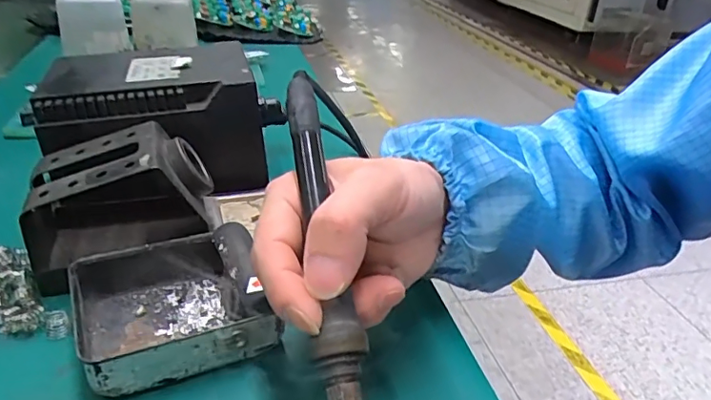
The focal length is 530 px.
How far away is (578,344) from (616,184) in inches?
44.29

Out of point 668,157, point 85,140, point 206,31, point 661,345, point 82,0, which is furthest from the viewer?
point 661,345

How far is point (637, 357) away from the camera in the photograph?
1.275 meters

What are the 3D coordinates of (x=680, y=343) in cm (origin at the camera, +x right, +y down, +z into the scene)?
(82.1, 36.1, 131.9)

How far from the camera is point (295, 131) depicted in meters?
0.237

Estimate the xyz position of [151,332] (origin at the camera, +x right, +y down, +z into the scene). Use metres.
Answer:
(-0.105, 0.068, 0.276)

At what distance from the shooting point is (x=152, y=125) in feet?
1.089

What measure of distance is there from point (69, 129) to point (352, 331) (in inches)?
9.81

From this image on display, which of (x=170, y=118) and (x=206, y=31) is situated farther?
(x=206, y=31)

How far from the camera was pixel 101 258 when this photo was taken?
0.935 feet

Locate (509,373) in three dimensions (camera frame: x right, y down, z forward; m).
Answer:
(0.355, 0.400, 1.212)

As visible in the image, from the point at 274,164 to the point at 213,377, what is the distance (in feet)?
0.838

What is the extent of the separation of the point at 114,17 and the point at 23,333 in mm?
315

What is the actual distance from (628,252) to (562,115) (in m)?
0.108

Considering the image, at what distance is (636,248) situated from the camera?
1.215 ft

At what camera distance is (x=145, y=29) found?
0.486m

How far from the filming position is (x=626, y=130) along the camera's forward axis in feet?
1.071

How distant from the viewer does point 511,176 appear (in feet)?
0.869

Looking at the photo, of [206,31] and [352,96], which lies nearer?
[206,31]

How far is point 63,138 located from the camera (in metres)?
0.339

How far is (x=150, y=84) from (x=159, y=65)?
0.041m

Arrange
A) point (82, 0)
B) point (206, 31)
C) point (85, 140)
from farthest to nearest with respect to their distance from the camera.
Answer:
point (206, 31) > point (82, 0) > point (85, 140)

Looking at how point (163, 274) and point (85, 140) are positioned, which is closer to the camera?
point (163, 274)
